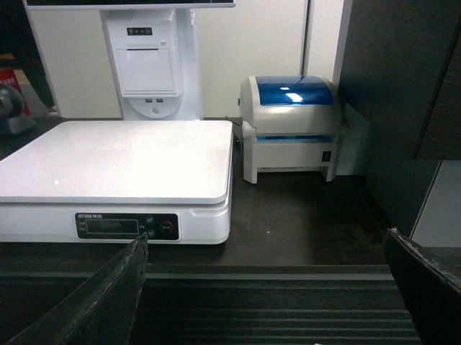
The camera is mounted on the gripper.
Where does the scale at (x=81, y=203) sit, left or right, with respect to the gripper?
Left.
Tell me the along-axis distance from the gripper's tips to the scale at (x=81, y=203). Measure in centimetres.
21.6 centimetres.
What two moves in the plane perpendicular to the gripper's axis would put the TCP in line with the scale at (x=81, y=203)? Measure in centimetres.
20.2 centimetres left and 13.3 centimetres down.
